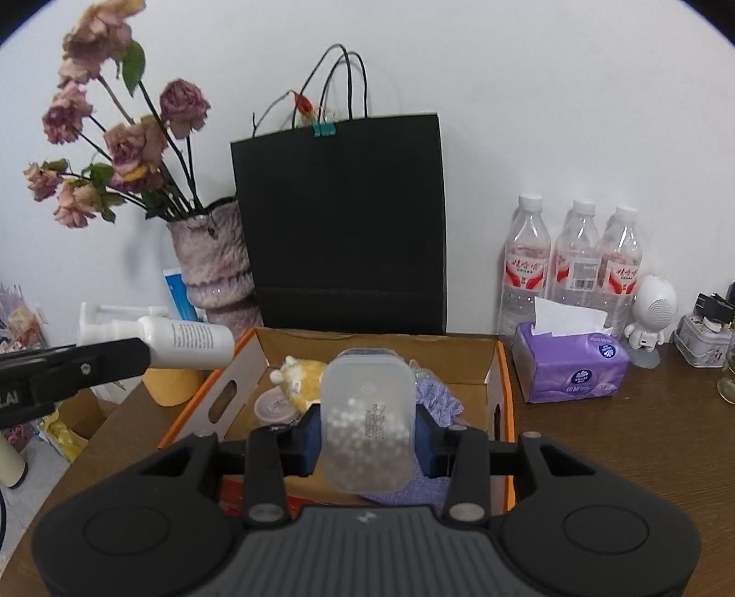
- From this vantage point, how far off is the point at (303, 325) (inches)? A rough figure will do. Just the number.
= 18
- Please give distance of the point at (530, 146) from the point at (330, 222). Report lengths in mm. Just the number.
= 285
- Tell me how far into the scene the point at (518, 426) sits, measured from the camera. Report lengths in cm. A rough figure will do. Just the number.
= 36
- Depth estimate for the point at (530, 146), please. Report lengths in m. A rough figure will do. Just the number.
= 0.37
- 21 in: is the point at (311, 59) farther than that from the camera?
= nope
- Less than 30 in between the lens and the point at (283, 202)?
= yep
